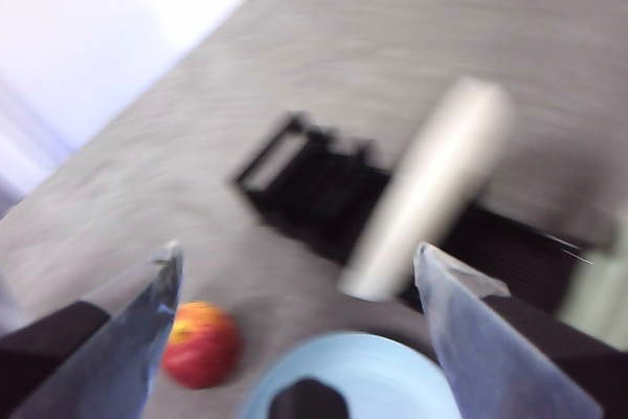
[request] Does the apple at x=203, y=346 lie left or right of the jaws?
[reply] left
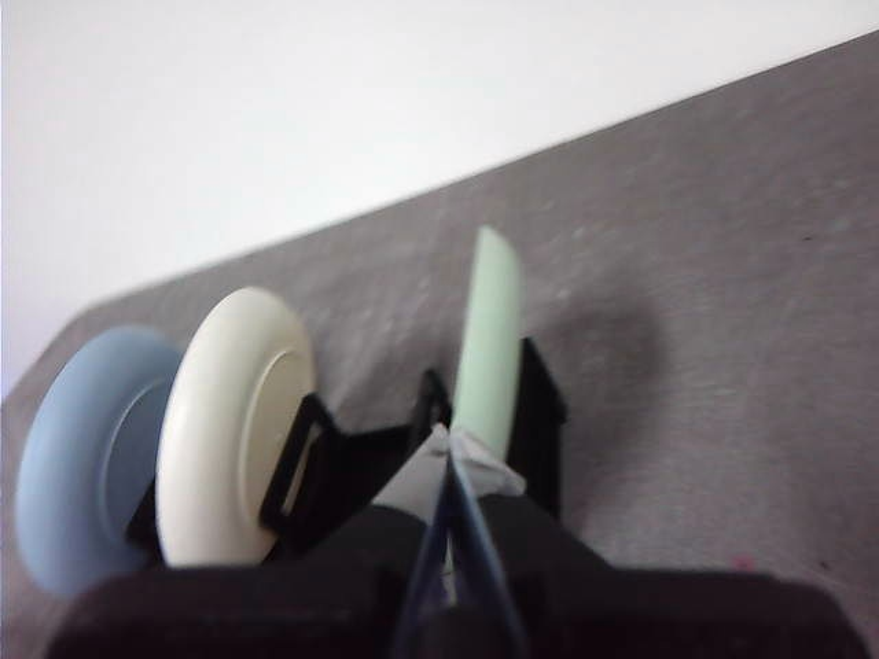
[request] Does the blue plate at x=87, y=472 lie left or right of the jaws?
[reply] left
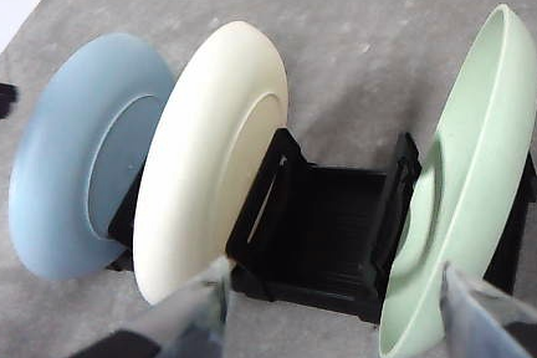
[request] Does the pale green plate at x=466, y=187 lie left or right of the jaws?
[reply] right
